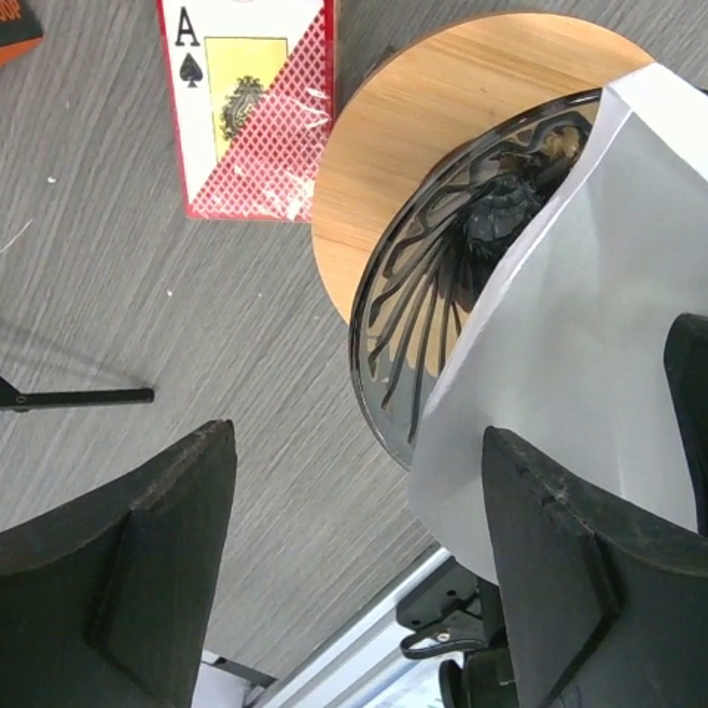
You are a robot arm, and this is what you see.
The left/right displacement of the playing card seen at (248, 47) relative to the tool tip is 4.2 cm left.
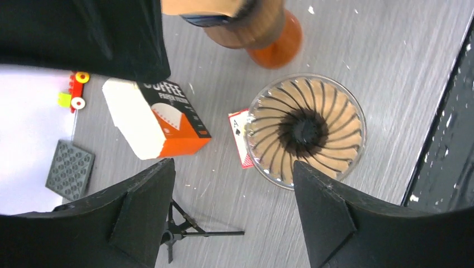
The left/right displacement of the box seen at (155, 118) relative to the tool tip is 10.8 cm left.
